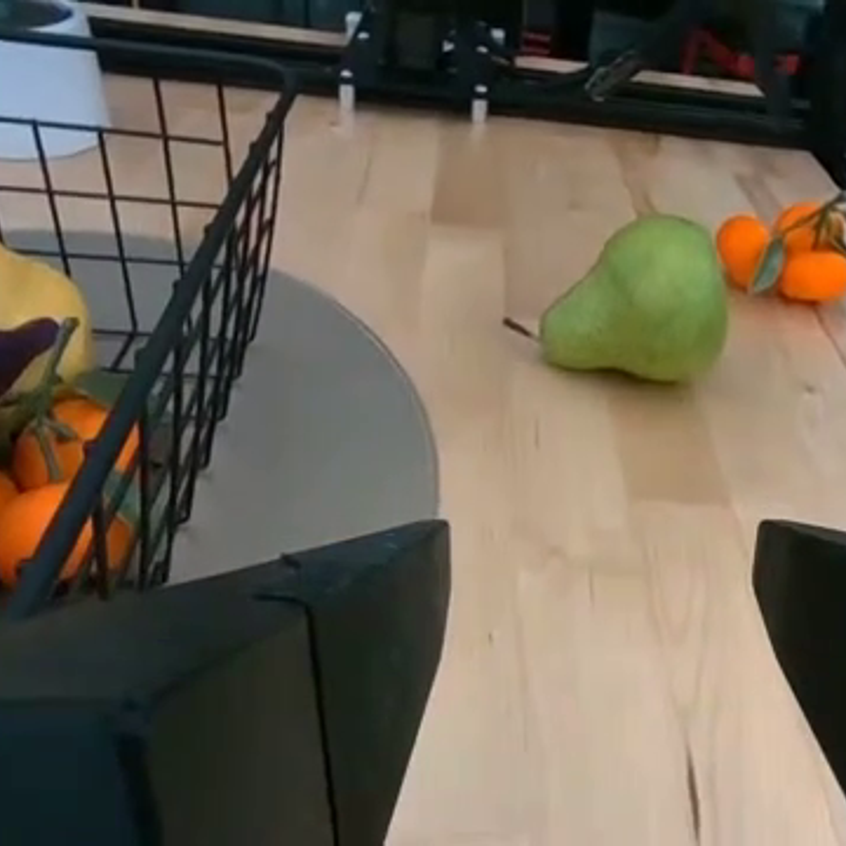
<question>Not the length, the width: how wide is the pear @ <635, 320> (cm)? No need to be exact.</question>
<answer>7 cm</answer>
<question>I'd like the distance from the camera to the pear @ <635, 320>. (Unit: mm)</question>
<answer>355 mm</answer>
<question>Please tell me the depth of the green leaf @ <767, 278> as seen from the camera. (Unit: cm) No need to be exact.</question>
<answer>45 cm</answer>
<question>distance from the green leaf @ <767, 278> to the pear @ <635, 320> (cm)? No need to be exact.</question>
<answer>14 cm</answer>
